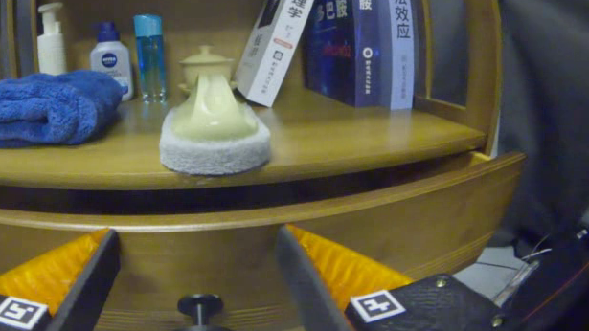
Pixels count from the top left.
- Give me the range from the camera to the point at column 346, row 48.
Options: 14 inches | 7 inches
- 14 inches
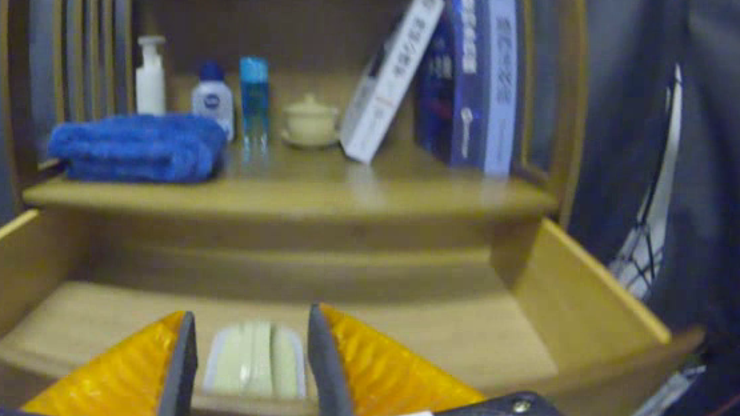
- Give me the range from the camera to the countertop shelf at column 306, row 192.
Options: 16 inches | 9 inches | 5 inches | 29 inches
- 16 inches
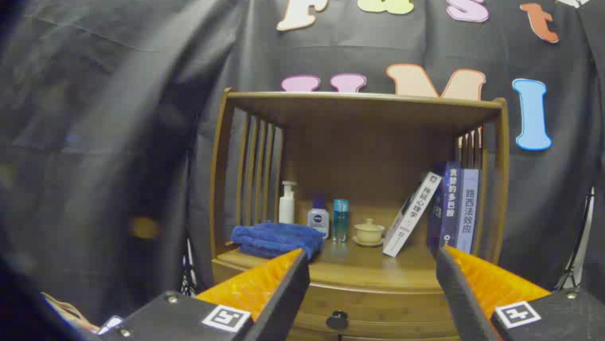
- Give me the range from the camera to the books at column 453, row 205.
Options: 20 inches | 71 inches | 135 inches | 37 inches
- 20 inches
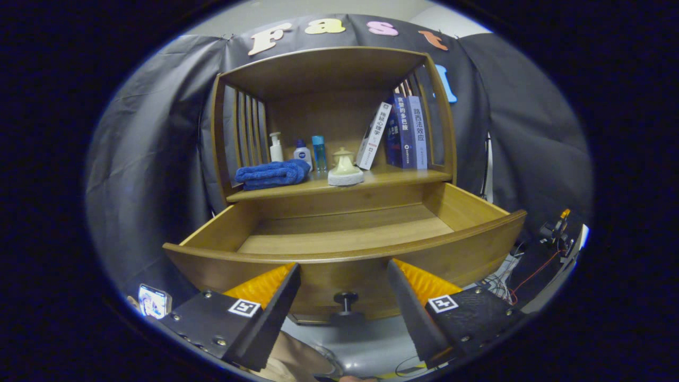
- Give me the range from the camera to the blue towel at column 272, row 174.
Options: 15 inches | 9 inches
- 15 inches
